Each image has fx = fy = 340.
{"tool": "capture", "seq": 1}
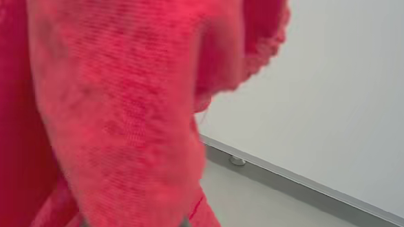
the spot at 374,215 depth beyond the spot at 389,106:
9.5 cm
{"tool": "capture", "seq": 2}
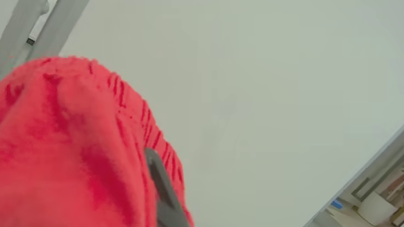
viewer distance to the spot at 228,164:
80.3 cm
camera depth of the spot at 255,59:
66.9 cm
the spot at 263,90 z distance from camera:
72.5 cm
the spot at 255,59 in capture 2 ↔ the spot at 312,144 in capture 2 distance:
33.8 cm
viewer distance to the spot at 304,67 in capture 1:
60.1 cm
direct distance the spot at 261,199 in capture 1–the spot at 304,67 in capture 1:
30.1 cm
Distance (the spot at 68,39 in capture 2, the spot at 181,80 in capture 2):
21.8 cm
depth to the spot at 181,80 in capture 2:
61.4 cm
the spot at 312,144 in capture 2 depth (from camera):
90.6 cm
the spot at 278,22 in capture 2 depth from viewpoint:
64.7 cm
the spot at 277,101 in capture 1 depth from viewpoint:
64.7 cm
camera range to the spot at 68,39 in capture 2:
47.5 cm
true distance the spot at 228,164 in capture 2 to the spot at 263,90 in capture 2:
19.1 cm
